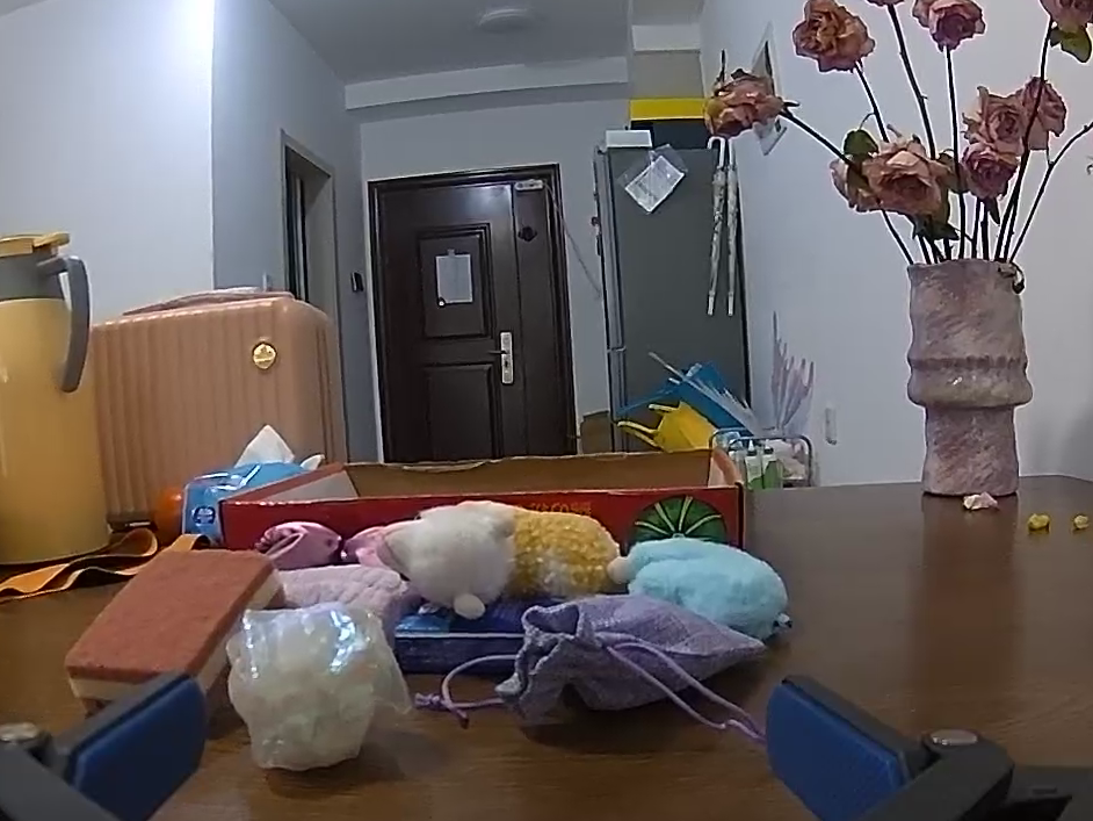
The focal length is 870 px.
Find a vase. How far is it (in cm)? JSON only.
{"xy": [970, 384], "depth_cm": 74.4}
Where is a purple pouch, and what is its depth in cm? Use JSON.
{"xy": [628, 652], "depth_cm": 31.2}
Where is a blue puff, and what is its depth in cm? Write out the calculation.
Location: (703, 582)
Edges: (627, 551), (788, 608)
Size in pixels = √((788 − 627)² + (608 − 551)²) = 171 px
Physical size ≈ 8.8 cm
Distance from the camera = focal length × physical size ÷ size in pixels = 870 × 8.8 ÷ 171 = 44.8 cm
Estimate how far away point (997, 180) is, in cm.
65.3
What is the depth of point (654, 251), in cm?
322.1
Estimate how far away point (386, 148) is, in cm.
494.7
